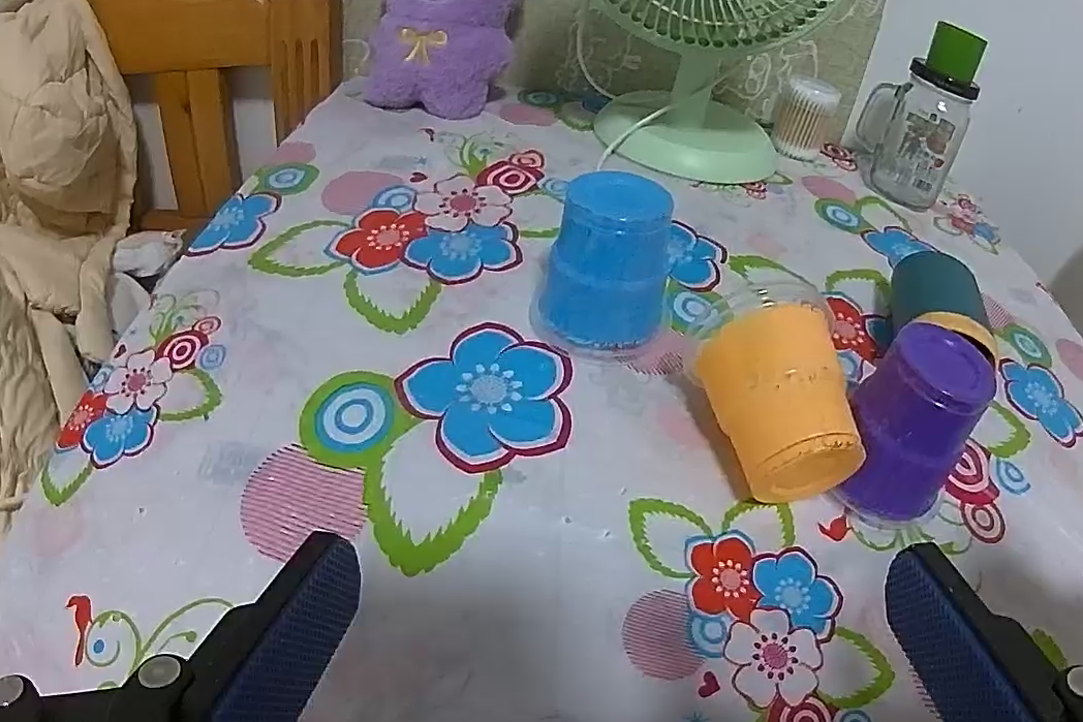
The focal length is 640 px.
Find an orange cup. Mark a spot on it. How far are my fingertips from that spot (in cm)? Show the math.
Where the fingertips would meet: pixel (615, 520), depth ~ 13.1 cm
Orange cup: pixel (779, 397), depth ~ 26.2 cm
Ahead = object depth - fingertip depth = 26.2 - 13.1 = 13.1 cm
Right of the fingertips ~ 6.9 cm
Down from the fingertips ~ -1.7 cm
Total distance = sqrt(ahead**2 + right**2 + down**2) = sqrt(13.1**2 + 6.9**2 + (-1.7)**2) = 14.9 cm
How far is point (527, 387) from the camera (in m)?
0.313
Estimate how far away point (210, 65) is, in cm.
53.5
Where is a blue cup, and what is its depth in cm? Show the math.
Pixel: (609, 262)
Opposite edges: (590, 351), (633, 173)
Size in pixels = sqrt((633 - 590)**2 + (351 - 173)**2) = 183 px
True size ~ 9.5 cm
Depth = focal length * true size / size in pixels = 640 * 9.5 / 183 = 33.2 cm
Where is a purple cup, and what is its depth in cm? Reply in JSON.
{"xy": [917, 417], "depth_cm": 25.2}
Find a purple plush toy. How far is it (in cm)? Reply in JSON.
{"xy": [446, 7], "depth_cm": 48.3}
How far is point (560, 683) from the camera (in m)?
0.207
